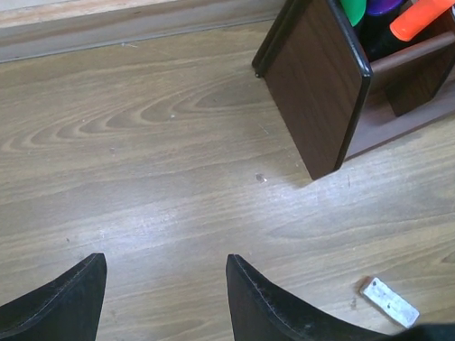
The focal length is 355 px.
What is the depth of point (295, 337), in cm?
6.4
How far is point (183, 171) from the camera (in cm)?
35.5
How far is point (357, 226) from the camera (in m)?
0.353
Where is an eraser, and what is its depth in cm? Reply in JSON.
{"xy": [388, 302], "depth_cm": 33.3}
